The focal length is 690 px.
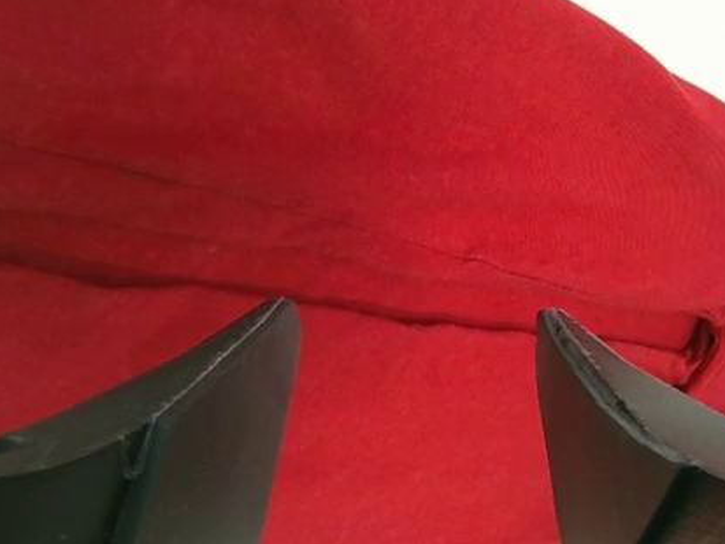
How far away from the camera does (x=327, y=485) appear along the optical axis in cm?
24.7

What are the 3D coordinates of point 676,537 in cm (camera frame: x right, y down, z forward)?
(2.8, 2.4, 5.9)

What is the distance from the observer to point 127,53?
0.510 feet

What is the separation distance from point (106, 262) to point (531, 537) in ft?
0.810

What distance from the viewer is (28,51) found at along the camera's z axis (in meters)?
0.147

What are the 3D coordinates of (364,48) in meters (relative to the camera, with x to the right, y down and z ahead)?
(0.001, -0.059, 0.181)

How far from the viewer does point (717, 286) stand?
0.298 meters

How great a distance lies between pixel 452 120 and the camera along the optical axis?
20.4 centimetres

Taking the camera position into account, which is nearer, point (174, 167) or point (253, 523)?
point (253, 523)

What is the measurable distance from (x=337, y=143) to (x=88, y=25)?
68mm

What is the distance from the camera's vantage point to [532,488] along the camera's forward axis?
317 mm

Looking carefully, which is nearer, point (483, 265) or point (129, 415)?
point (129, 415)

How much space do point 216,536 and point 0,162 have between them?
98mm

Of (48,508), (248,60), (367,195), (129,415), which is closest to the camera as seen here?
(48,508)

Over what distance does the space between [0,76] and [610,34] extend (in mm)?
175

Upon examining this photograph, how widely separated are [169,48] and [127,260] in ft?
0.179

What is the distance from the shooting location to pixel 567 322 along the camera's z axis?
0.424 ft

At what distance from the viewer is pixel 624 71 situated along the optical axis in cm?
22.4

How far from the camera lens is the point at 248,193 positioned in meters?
0.185

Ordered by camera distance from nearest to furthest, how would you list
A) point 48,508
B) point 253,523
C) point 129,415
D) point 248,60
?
point 48,508, point 129,415, point 253,523, point 248,60

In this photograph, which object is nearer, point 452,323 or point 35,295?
point 35,295

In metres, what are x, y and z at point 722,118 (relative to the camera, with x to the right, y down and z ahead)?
(0.140, -0.060, 0.253)

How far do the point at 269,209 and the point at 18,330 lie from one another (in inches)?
2.62
